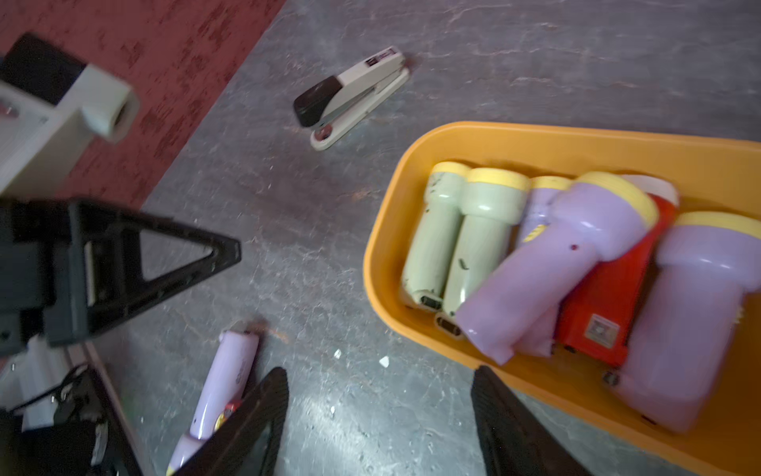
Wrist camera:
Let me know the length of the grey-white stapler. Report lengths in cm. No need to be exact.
15 cm or so.
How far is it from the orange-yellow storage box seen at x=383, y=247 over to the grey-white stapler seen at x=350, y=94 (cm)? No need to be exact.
Best guess: 20 cm.
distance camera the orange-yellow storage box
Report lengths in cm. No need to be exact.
22 cm, roughly.
